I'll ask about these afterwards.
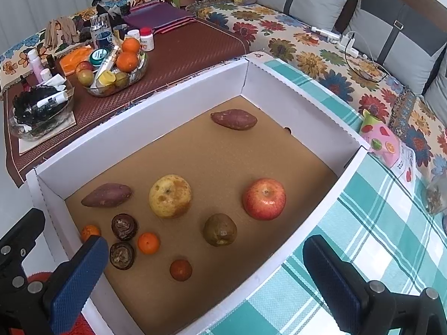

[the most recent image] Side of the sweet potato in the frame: left.
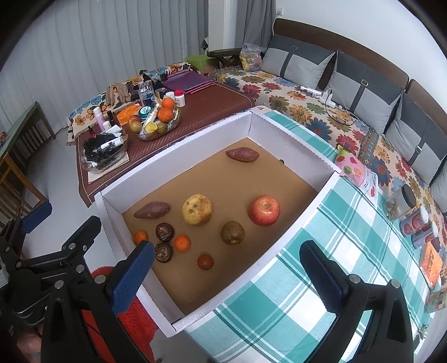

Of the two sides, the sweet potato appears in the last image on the left.
